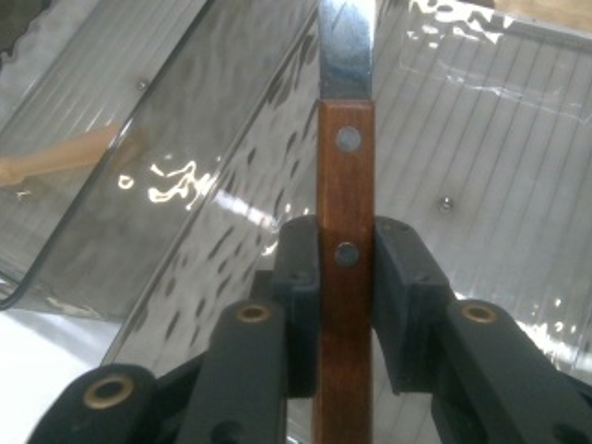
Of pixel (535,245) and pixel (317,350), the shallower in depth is pixel (317,350).
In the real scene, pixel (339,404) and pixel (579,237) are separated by 6 inches, point to point.
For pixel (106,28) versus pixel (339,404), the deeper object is pixel (106,28).
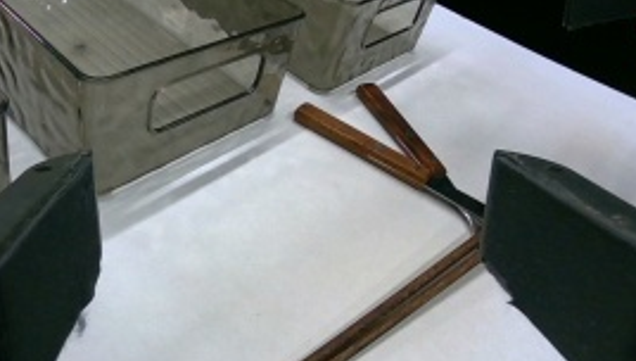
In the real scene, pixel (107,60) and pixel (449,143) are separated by 10 inches, point to point.
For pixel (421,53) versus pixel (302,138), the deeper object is pixel (421,53).
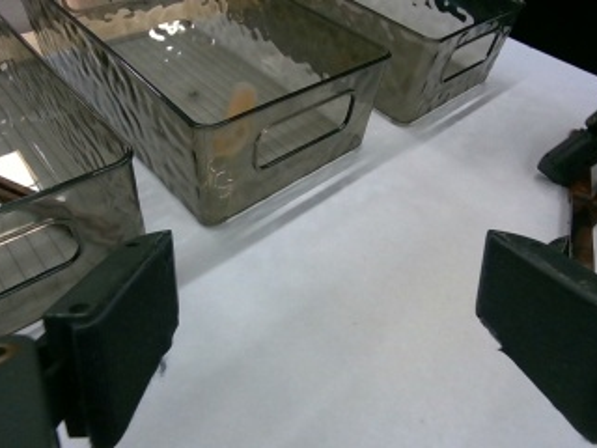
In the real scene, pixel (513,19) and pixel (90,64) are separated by 14 inches, point to point.
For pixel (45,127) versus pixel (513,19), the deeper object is pixel (513,19).
